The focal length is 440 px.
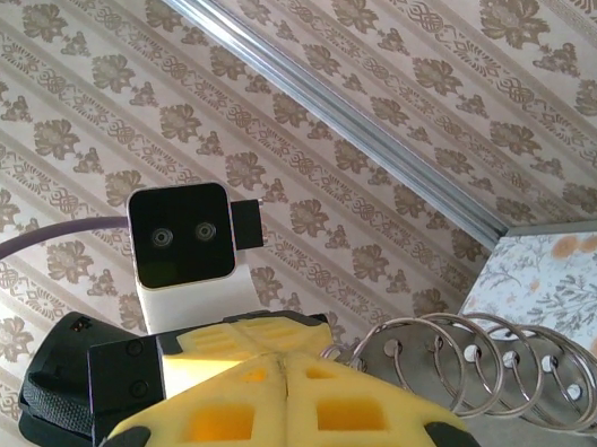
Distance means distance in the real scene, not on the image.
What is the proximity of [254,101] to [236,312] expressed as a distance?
2.035ft

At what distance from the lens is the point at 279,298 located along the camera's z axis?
29.36 inches

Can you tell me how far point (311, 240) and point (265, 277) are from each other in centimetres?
10.1

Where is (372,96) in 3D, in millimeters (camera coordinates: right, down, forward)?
(118, -204, 704)

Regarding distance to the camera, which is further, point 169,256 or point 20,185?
point 20,185

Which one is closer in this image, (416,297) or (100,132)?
(100,132)

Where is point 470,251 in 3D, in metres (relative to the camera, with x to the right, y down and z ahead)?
(0.319, 0.051, 0.833)

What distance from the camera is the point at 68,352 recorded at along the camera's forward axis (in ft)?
0.730

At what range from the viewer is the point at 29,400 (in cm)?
21.5

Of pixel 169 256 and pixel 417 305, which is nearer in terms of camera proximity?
pixel 169 256

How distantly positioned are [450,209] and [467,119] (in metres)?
0.233

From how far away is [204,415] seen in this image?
0.235 ft

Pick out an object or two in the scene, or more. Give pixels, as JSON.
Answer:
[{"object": "rings", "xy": [481, 369]}]

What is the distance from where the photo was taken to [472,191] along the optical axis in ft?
2.575

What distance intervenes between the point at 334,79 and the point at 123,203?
15.72 inches

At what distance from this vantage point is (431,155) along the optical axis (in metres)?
0.759

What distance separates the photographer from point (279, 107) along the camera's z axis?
0.768m

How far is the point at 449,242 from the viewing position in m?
0.824
